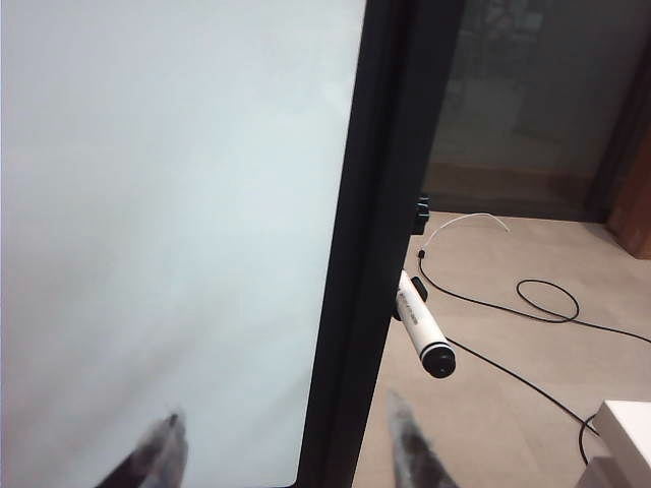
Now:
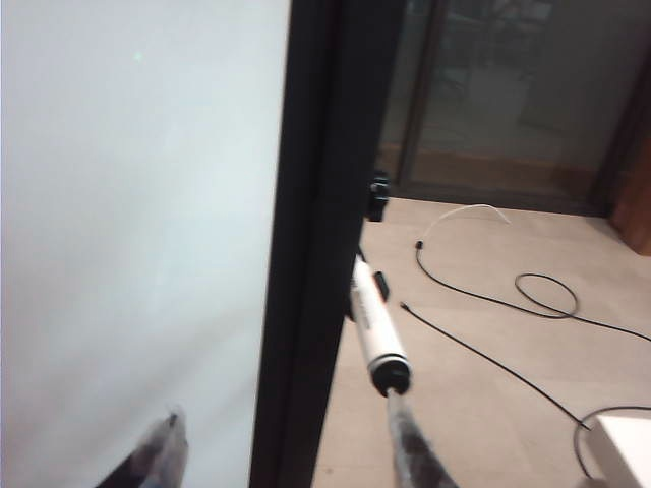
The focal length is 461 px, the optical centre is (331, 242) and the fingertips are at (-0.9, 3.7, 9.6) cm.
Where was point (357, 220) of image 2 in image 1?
[406, 233]
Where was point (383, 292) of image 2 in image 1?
[421, 293]
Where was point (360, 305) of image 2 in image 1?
[406, 305]
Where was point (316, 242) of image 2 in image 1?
[372, 253]
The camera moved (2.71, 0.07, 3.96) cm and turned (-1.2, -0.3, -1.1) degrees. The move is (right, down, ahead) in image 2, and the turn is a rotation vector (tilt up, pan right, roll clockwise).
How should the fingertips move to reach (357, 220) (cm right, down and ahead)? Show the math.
Same point in image 1: (406, 233)
Lens distortion: small
Corrected for the turn = (406, 233) rotated by (1.2, 0.3, 1.1) degrees = (409, 225)
Disparity in x = 409 - 357 = 52 px
Pixels from centre = 409 - 331 = 78 px
Depth = (focal length × move right - pixels from centre × move ahead) / disparity = (461 × 2.71 - 78 × 3.96) / 52 = (1249.31 - 308.88) / 52 = 940.43 / 52 = 18.1 cm
Right of the camera = (x - centre x) × depth / focal length = (357 - 331) × 18.1 / 461 = 1.0 cm
Down from the camera = (y - centre y) × depth / focal length = (220 - 242) × 18.1 / 461 = -0.9 cm
From the fingertips = (right, down, depth) - fingertips = (1.0, -0.9, 18.1) - (-0.9, 3.7, 9.6) = (1.9, -4.6, 8.5) cm
Between the fingers? no
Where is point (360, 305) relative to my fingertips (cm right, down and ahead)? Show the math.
Same point in image 1: (406, 305)
Lens distortion: small
Corrected for the turn = (406, 305) rotated by (1.2, 0.3, 1.1) degrees = (407, 297)
Disparity in x = 407 - 360 = 47 px
Pixels from centre = 407 - 331 = 76 px
Depth = (focal length × move right - pixels from centre × move ahead) / disparity = (461 × 2.71 - 76 × 3.96) / 47 = (1249.31 - 300.96) / 47 = 948.35 / 47 = 20.2 cm
Right of the camera = (x - centre x) × depth / focal length = (360 - 331) × 20.2 / 461 = 1.3 cm
Down from the camera = (y - centre y) × depth / focal length = (305 - 242) × 20.2 / 461 = 2.8 cm
From the fingertips = (right, down, depth) - fingertips = (1.3, 2.8, 20.2) - (-0.9, 3.7, 9.6) = (2.2, -0.9, 10.6) cm
Between the fingers? no
